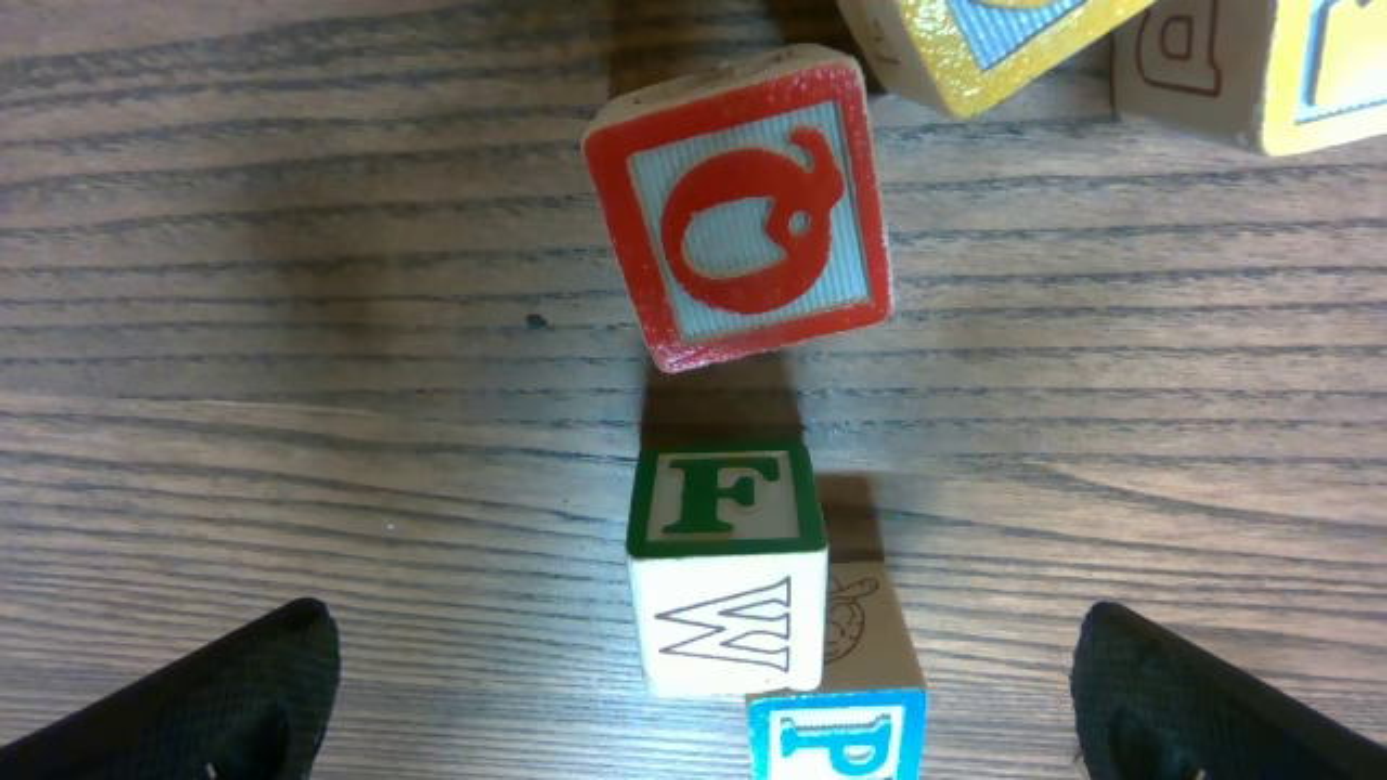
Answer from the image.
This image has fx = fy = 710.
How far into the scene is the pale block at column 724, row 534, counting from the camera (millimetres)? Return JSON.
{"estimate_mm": 104}
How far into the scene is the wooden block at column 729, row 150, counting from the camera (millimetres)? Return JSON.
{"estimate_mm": 73}
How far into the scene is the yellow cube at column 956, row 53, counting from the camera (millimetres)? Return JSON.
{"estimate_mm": 68}
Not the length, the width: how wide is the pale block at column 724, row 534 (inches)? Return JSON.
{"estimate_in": 1.1}
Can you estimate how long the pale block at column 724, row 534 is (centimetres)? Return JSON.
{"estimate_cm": 4.0}
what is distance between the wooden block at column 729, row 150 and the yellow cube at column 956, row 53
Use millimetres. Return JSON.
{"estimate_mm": 24}
